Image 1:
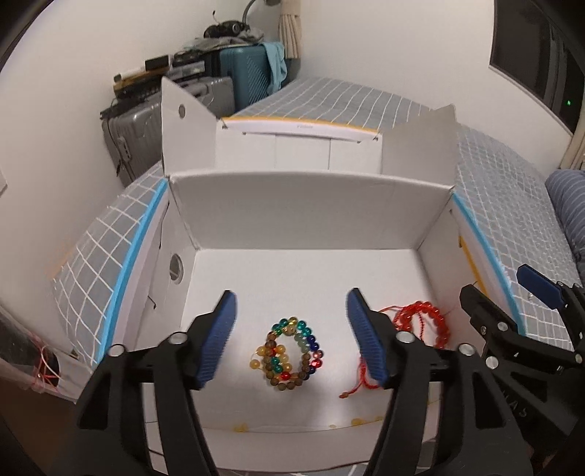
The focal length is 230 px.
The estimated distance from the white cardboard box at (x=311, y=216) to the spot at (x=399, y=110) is 85.2 cm.
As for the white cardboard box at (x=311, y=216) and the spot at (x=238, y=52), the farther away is the spot at (x=238, y=52).
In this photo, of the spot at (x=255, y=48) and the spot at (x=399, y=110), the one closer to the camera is the spot at (x=255, y=48).
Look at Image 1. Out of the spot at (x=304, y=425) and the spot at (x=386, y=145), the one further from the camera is the spot at (x=386, y=145).
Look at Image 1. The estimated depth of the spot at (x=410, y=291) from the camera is 26.1 cm.
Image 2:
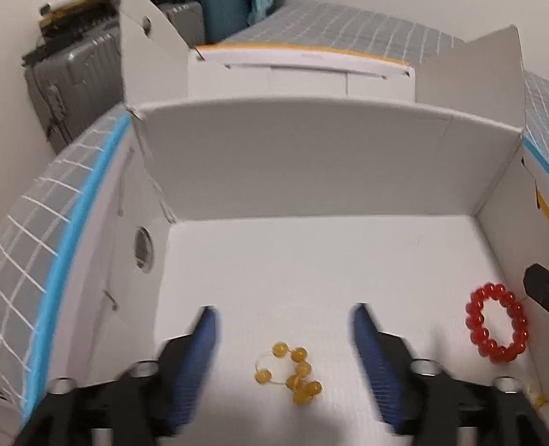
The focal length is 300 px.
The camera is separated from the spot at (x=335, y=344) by 19.6 cm.
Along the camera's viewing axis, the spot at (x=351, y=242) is 25.3 cm out.
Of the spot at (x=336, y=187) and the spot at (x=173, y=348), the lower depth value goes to the spot at (x=173, y=348).
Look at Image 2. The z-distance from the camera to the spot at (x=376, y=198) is 25.6 cm.
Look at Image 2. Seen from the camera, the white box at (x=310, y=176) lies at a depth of 23.3 cm.
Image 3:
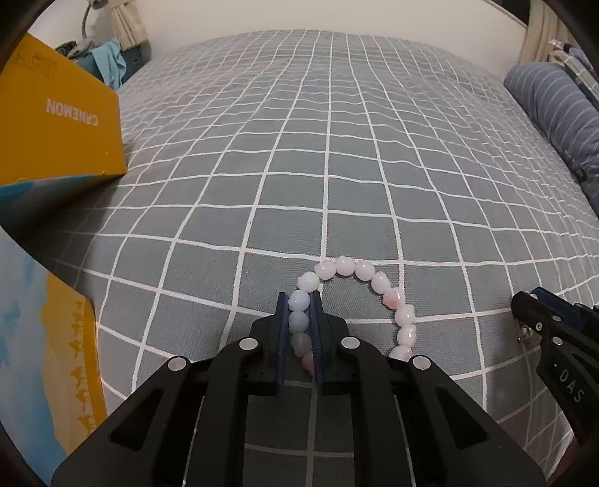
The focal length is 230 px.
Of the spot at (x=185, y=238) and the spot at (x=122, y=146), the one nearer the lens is the spot at (x=185, y=238).
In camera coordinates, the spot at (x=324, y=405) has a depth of 8.9 cm.
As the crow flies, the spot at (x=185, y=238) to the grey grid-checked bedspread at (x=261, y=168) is 8.6 cm.
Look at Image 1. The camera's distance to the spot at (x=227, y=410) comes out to 16.8 cm.
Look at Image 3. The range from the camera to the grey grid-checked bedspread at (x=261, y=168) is 18.6 cm.
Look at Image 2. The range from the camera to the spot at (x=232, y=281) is 22.8 cm.
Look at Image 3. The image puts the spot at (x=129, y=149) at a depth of 24.9 cm.
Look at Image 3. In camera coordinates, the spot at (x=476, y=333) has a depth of 10.0 cm.
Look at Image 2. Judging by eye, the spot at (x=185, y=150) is 20.4 cm from the camera.
